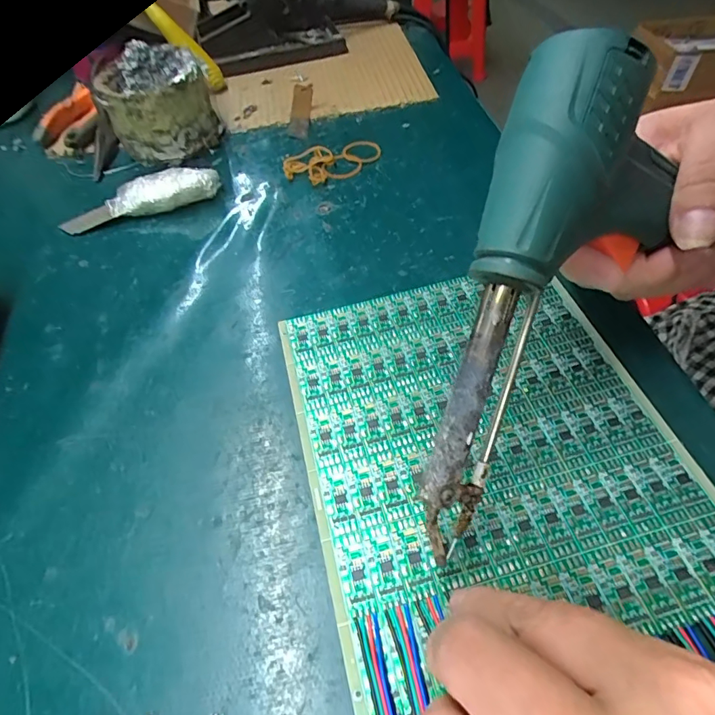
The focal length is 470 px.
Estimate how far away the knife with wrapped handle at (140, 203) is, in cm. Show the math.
Endpoints: (58, 227), (220, 181)
Real size ≈ 12.4 cm
Size in the image = √((220 − 58)² + (227 − 181)²) = 168 px
Distance from the camera = focal length × real size / size in the image = 470 × 12.4 / 168 = 34.7 cm
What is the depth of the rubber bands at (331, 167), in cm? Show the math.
Endpoints: (284, 173), (381, 150)
Real size ≈ 7.9 cm
Size in the image = √((381 − 284)² + (173 − 150)²) = 100 px
Distance from the camera = focal length × real size / size in the image = 470 × 7.9 / 100 = 37.1 cm
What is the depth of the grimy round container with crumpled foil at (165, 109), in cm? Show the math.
Endpoints: (127, 42), (184, 160)
Real size ≈ 10.6 cm
Size in the image = √((184 − 127)² + (160 − 42)²) = 131 px
Distance from the camera = focal length × real size / size in the image = 470 × 10.6 / 131 = 38.0 cm
